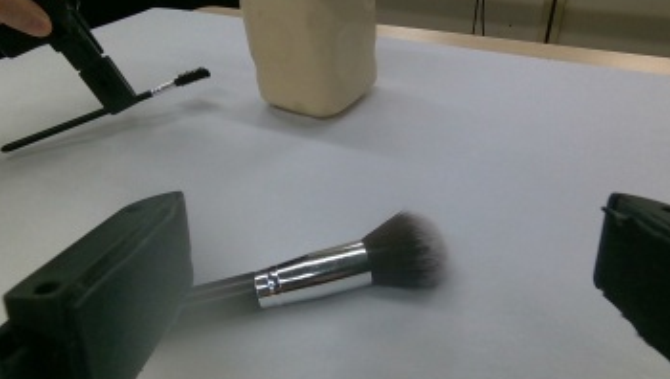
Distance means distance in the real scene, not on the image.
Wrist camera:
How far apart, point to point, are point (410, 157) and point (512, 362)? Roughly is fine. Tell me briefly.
The distance separating point (410, 157) and point (512, 362) is roughly 15 cm.

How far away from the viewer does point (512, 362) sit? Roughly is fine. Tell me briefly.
The camera sees point (512, 362) at a depth of 16 cm.

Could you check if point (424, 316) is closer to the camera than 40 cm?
Yes

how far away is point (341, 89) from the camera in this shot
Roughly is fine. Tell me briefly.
The camera sees point (341, 89) at a depth of 31 cm.

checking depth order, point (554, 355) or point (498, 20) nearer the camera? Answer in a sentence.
Between point (554, 355) and point (498, 20), the lens is nearest to point (554, 355).

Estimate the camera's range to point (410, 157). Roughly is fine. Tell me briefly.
Point (410, 157) sits 27 cm from the camera.

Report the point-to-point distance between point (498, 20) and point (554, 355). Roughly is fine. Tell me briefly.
The distance separating point (498, 20) and point (554, 355) is roughly 146 cm.

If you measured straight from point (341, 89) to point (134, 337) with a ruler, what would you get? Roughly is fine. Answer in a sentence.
The real-world distance between point (341, 89) and point (134, 337) is approximately 26 cm.

